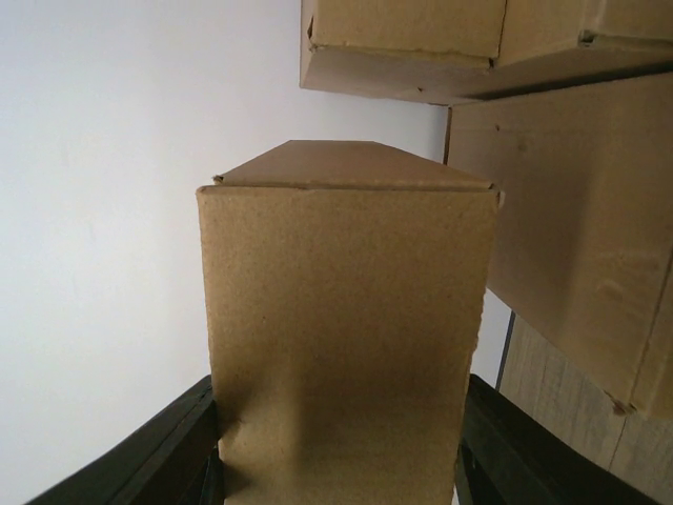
depth of the folded brown box at pixel (347, 337)
(Use n/a if it's out of view.)
approx. 81 mm
How far is the surface at (23, 275) from where the picture was taken?
approx. 440 mm
Who is nearer to the camera, the surface at (500, 421) or the surface at (566, 64)?
the surface at (500, 421)
